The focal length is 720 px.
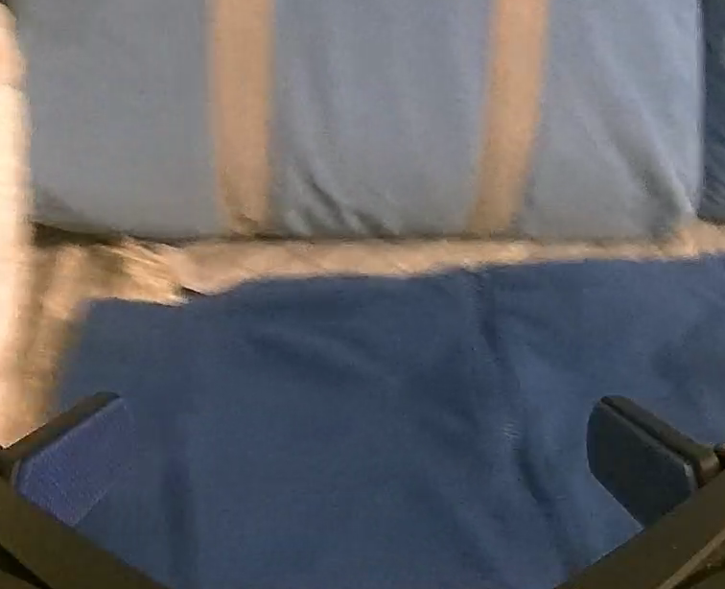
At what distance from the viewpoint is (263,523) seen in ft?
1.10

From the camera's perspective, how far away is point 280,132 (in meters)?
0.48

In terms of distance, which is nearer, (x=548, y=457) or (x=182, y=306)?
(x=548, y=457)

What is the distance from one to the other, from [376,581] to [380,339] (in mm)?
151

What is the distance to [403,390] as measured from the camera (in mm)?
401

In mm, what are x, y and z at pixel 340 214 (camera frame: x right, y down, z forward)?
(-16, -60, 529)

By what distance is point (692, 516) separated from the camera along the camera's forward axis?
0.254 feet

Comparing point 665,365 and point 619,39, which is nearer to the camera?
point 665,365

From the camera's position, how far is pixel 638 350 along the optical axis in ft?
1.41

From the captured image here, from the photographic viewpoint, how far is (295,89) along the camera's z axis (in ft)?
1.54

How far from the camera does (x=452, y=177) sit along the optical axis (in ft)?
1.70

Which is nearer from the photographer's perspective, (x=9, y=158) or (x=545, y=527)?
(x=545, y=527)

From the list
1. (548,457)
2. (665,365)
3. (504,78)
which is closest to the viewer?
(548,457)

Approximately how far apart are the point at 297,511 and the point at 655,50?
0.43m

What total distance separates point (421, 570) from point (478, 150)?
1.007 feet

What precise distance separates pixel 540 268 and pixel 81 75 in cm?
33.5

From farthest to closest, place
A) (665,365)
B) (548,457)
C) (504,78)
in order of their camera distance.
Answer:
(504,78), (665,365), (548,457)

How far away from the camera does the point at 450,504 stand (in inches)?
13.93

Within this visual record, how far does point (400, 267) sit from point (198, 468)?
0.26 meters

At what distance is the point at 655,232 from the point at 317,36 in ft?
1.07

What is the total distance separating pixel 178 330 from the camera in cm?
42.3

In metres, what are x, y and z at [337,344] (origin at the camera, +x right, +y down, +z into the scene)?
(-0.015, 0.030, 0.418)

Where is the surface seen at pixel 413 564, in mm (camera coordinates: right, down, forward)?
(24, 131, 326)
